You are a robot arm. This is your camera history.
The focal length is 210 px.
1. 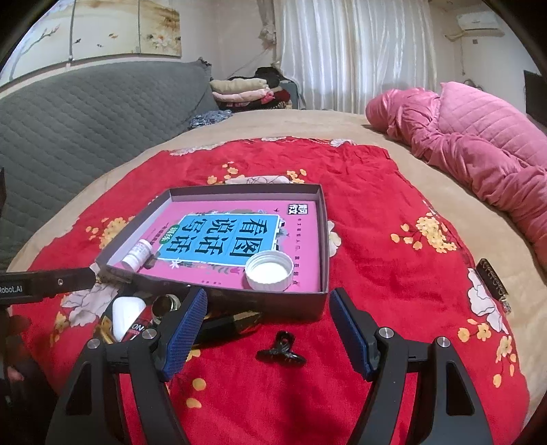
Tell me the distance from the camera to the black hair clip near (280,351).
Approx. 155mm
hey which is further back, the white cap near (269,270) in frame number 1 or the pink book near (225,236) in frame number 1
The pink book
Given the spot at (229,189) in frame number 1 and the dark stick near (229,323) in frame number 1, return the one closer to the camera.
The dark stick near (229,323) in frame number 1
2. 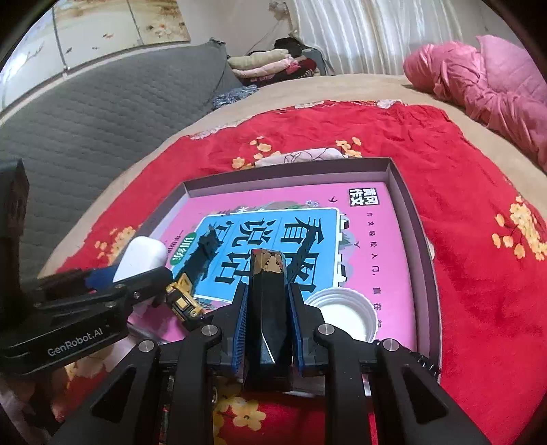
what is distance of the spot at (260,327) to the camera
Approx. 92mm
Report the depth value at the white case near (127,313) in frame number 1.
Approx. 182mm
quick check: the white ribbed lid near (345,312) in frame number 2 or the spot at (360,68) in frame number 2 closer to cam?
The white ribbed lid near (345,312) in frame number 2
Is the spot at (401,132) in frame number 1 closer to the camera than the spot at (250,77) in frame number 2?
Yes
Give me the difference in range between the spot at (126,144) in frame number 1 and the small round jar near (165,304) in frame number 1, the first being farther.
Approx. 594mm
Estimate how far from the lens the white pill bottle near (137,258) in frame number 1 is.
Approx. 236mm
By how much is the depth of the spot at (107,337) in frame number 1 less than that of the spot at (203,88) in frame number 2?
914mm
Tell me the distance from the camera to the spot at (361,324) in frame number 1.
Approx. 79mm
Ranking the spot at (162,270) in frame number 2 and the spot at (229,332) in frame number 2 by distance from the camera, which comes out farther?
The spot at (162,270) in frame number 2
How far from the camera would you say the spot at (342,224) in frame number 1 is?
Approx. 303mm
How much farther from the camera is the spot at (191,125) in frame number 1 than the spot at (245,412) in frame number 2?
1153mm
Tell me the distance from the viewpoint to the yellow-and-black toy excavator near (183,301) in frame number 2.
Approx. 124mm
